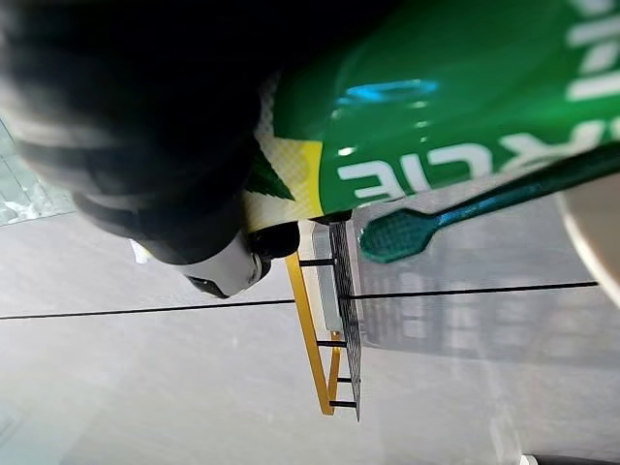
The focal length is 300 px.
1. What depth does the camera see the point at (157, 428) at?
Maybe 646 millimetres.
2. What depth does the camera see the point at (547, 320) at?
Maybe 382 millimetres.
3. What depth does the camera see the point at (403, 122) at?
Maybe 65 millimetres.
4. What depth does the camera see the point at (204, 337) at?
Maybe 481 millimetres.
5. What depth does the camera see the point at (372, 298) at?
Maybe 406 millimetres.
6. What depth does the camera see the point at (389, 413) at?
Maybe 510 millimetres.
